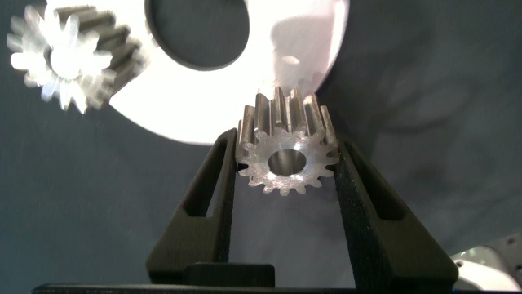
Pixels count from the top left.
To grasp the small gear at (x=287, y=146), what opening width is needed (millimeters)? roughly 37mm
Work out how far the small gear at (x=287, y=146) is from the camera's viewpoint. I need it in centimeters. roughly 10.0cm
